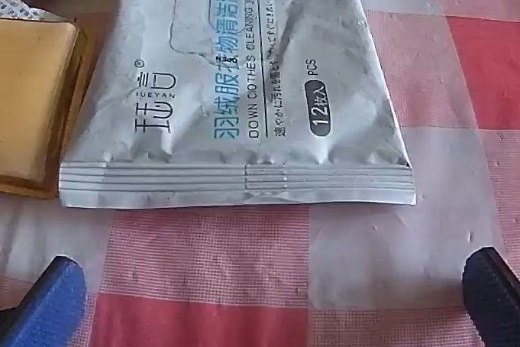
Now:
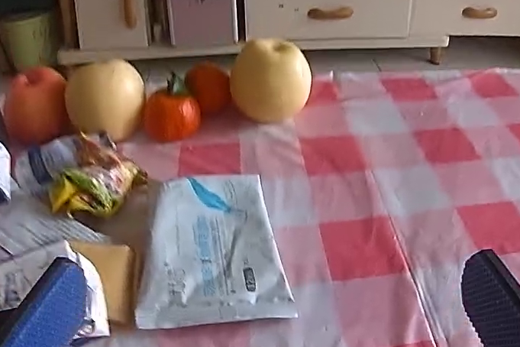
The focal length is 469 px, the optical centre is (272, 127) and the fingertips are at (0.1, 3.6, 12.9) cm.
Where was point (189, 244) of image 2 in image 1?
[196, 26]
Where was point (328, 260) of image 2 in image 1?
[470, 86]
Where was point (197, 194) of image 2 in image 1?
out of view
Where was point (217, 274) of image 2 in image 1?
[249, 89]
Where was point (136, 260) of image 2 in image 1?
[85, 54]
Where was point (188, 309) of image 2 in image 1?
[176, 168]
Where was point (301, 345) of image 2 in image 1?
[421, 269]
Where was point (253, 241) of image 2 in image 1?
[328, 28]
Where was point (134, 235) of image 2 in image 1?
[96, 12]
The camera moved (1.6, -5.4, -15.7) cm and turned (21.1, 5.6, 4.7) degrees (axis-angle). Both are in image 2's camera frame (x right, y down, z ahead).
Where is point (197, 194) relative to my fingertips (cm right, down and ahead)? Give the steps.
In image 1: out of view, so can't triangulate
Depth by eye ≈ 34.1 cm
Right of the camera = (x − centre x) × depth ÷ focal length = (197 − 272) × 34.1 ÷ 469 = -5.5 cm
Down from the camera = (y − centre y) × depth ÷ focal length = (194 − 127) × 34.1 ÷ 469 = 4.9 cm
From the fingertips = (right, down, depth) − fingertips = (-5.5, 4.9, 34.1) − (0.1, 3.6, 12.9) = (-5.6, 1.3, 21.2) cm
Is that point where the fingertips would close? no
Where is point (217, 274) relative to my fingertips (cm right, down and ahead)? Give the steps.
In image 1: (249, 89)
Lens distortion: too large to triangulate
Depth by eye ≈ 28.7 cm
Right of the camera ≈ -3.5 cm
Down from the camera ≈ 9.3 cm
From the fingertips = (right, down, depth) − fingertips = (-3.5, 9.3, 28.7) − (0.1, 3.6, 12.9) = (-3.6, 5.7, 15.8) cm
Is that point where the fingertips would close? no
